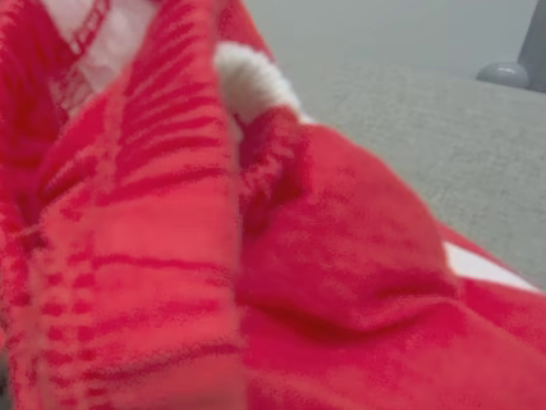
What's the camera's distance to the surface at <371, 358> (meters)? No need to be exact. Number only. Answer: 0.12
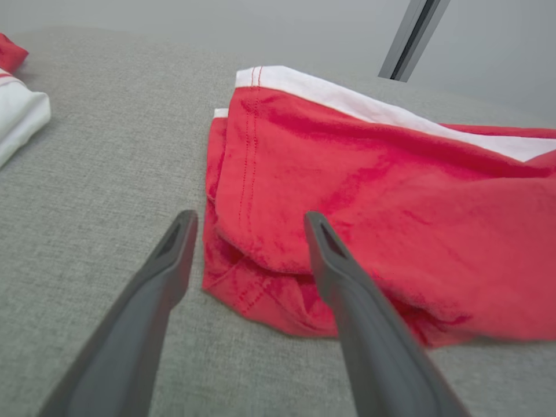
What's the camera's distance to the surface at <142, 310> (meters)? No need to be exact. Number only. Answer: 0.07
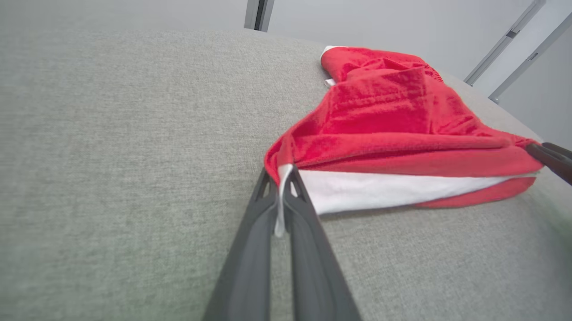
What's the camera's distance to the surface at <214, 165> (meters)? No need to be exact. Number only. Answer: 0.13
